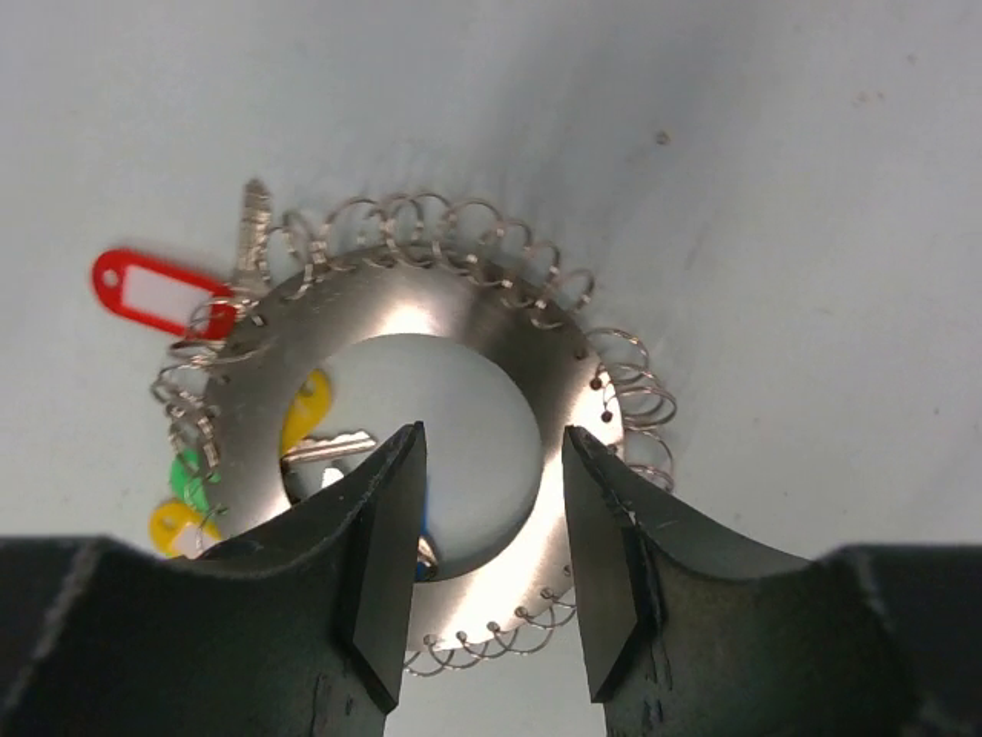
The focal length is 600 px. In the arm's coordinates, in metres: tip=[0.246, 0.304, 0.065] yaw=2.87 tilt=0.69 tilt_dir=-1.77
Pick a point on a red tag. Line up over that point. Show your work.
Red tag: at (155, 292)
Spot straight below the gripper: (504, 395)
Gap right in the image ~ -0.114 m
Gap up in the image ~ 0.035 m
Image right, in the arm's axes = (cos(yaw), sin(yaw)) = (cos(2.87), sin(2.87)) = (-0.963, 0.268)
Image up, in the arm's axes = (-sin(yaw), cos(yaw)) = (-0.268, -0.963)
Move = gap right * image right + gap up * image up = -0.114 * (-0.963, 0.268) + 0.035 * (-0.268, -0.963) = (0.100, -0.064) m
New position = tip + move = (0.246, 0.304) + (0.100, -0.064) = (0.346, 0.240) m
Length of the move = sqrt(0.100**2 + (-0.064)**2) = 0.119 m
Already lined up (within 0.02 m)? 0.119 >= 0.02, so no
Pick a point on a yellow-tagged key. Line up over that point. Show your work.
Yellow-tagged key: at (312, 403)
Spot straight below the gripper: (504, 395)
Gap right in the image ~ -0.064 m
Gap up in the image ~ -0.002 m
Image right, in the arm's axes = (cos(yaw), sin(yaw)) = (cos(2.87), sin(2.87)) = (-0.963, 0.268)
Image up, in the arm's axes = (-sin(yaw), cos(yaw)) = (-0.268, -0.963)
Move = gap right * image right + gap up * image up = -0.064 * (-0.963, 0.268) + (-0.002) * (-0.268, -0.963) = (0.062, -0.015) m
New position = tip + move = (0.246, 0.304) + (0.062, -0.015) = (0.308, 0.289) m
Length of the move = sqrt(0.062**2 + (-0.015)**2) = 0.064 m
Already lined up (within 0.02 m)? 0.064 >= 0.02, so no
